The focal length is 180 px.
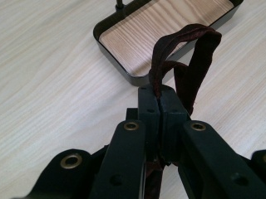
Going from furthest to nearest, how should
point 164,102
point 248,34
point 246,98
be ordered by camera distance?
point 248,34 > point 246,98 > point 164,102

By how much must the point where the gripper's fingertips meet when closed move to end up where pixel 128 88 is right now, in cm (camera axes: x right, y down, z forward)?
(-2.1, -1.7, 12.8)

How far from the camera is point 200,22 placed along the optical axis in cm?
25.4

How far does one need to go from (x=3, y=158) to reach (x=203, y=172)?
9.61 inches

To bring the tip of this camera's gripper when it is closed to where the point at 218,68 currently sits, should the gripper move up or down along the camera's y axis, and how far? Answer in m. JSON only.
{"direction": "up", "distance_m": 0.045}

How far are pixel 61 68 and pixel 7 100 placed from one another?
0.08m

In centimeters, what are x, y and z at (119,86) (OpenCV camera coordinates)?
(-1.8, -1.7, 24.0)

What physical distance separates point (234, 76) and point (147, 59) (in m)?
0.12

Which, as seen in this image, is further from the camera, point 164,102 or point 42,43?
point 42,43

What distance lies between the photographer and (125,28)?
0.841ft

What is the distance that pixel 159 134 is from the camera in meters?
0.09

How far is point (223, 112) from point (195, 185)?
17.9cm

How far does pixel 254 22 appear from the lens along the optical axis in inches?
10.24

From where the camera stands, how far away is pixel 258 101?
223 mm

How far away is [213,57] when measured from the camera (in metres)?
0.25

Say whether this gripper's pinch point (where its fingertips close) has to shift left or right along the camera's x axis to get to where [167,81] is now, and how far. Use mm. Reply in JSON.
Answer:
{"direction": "right", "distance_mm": 30}

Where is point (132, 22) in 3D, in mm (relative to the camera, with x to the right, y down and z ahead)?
(0, -110, 259)

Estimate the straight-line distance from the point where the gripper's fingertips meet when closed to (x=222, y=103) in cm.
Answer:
15.1

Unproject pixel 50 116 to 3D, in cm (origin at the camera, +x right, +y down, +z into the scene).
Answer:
(-10.4, 2.2, 23.3)

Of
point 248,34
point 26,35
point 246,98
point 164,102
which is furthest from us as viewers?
point 26,35

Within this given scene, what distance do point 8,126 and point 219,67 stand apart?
284mm

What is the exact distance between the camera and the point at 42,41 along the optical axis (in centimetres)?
27.0

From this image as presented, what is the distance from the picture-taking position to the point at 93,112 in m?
0.23

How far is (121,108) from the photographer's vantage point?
9.08 inches

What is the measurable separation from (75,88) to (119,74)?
0.06 meters

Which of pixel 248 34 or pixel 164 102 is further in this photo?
pixel 248 34

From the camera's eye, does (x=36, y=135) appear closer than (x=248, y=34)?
Yes
